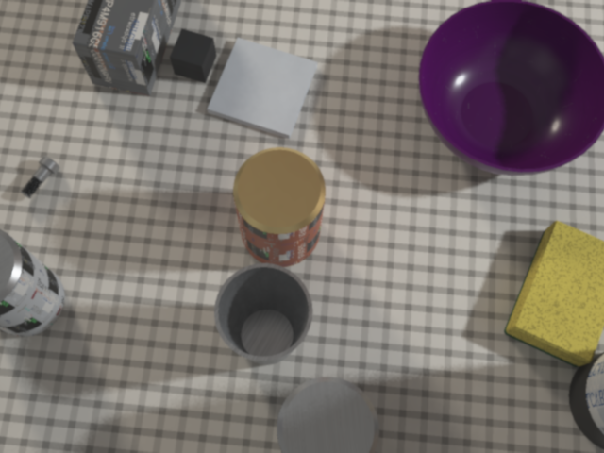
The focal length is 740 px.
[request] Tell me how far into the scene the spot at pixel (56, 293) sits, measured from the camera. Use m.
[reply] Roughly 0.639 m from the viewpoint.
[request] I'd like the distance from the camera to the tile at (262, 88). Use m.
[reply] Roughly 0.729 m.
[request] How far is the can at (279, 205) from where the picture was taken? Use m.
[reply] Somewhere near 0.583 m.
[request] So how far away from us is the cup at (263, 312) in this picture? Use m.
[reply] About 0.663 m from the camera.
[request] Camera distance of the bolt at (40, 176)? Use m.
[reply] Estimated at 0.689 m.
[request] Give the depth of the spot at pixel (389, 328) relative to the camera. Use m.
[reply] Depth: 0.665 m.
